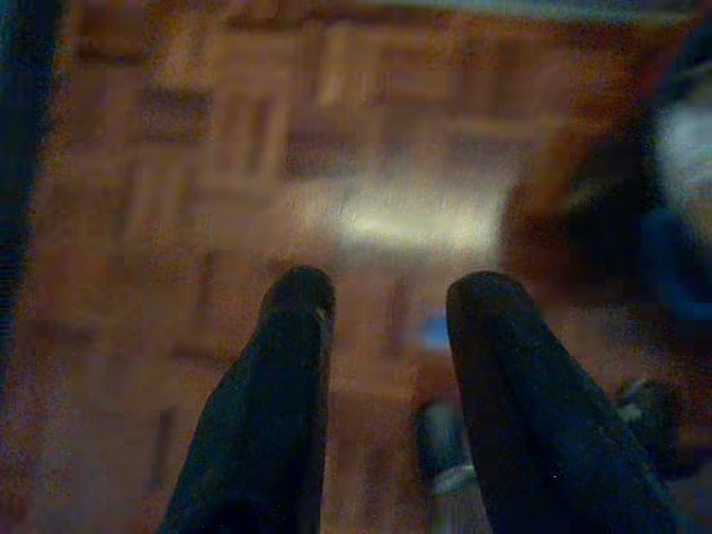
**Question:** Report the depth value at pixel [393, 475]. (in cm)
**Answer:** Depth: 62.0 cm.

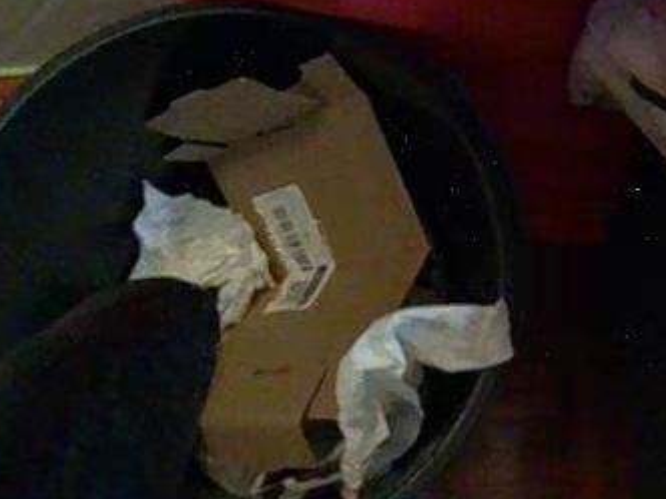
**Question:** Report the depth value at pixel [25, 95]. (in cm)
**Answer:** Depth: 40.4 cm.

